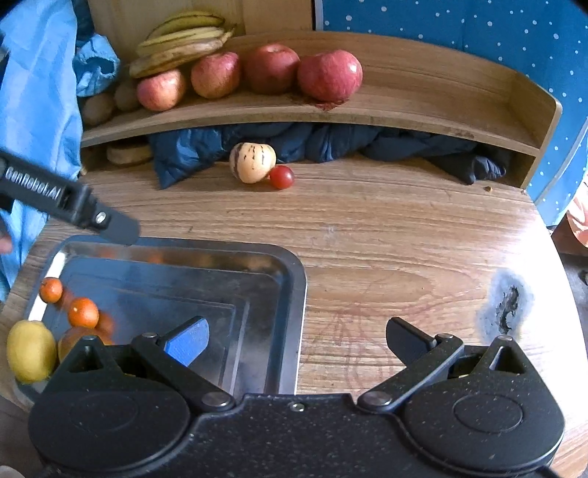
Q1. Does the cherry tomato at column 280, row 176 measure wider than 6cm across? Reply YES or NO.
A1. NO

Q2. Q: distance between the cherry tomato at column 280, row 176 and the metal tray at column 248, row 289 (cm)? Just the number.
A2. 12.0

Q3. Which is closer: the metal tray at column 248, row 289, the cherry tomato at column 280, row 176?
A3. metal tray

